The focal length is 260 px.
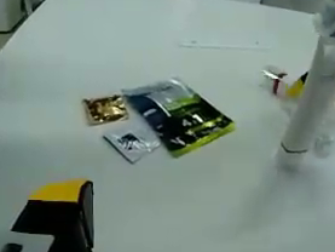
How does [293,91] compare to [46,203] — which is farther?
[293,91]

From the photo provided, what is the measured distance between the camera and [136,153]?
1.089 ft

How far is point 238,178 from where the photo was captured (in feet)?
1.025

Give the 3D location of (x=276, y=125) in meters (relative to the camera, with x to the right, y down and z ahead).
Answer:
(0.179, 0.003, 0.399)

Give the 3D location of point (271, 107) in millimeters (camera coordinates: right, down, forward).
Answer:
(189, -31, 441)

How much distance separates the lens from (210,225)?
0.260 metres

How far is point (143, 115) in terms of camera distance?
387 millimetres

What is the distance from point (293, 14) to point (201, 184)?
48.42 inches

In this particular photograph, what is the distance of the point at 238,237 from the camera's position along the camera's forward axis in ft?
0.816

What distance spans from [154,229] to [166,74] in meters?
0.318

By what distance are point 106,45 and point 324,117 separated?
484mm

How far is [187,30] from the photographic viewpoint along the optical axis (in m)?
0.703

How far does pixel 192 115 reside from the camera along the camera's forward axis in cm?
39.6

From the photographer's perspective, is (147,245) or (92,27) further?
(92,27)

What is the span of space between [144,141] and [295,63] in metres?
0.487

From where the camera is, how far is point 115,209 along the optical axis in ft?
0.879

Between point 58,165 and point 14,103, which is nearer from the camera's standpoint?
point 58,165
